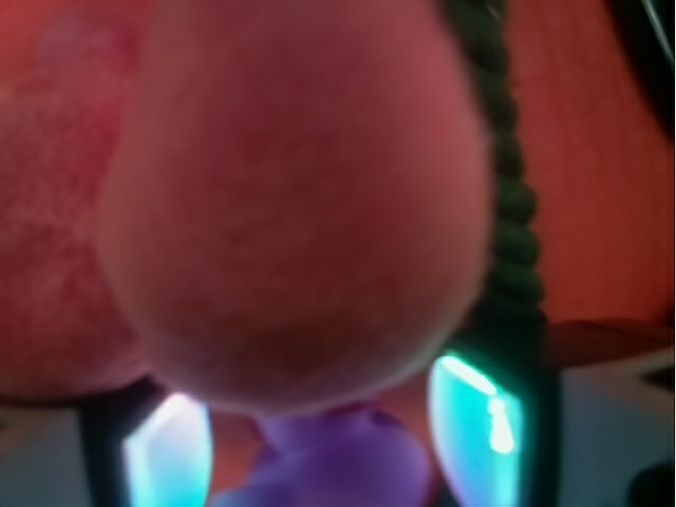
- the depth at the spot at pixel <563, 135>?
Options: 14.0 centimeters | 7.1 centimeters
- 7.1 centimeters
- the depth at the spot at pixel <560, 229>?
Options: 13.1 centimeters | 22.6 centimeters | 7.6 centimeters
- 7.6 centimeters
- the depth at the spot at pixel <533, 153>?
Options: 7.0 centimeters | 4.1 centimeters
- 7.0 centimeters
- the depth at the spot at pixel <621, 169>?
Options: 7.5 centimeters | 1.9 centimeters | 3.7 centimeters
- 7.5 centimeters
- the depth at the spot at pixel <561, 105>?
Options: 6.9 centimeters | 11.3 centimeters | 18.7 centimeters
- 6.9 centimeters
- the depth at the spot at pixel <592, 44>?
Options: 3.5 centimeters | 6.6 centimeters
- 6.6 centimeters
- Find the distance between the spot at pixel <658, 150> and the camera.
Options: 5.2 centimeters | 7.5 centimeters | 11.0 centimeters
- 7.5 centimeters
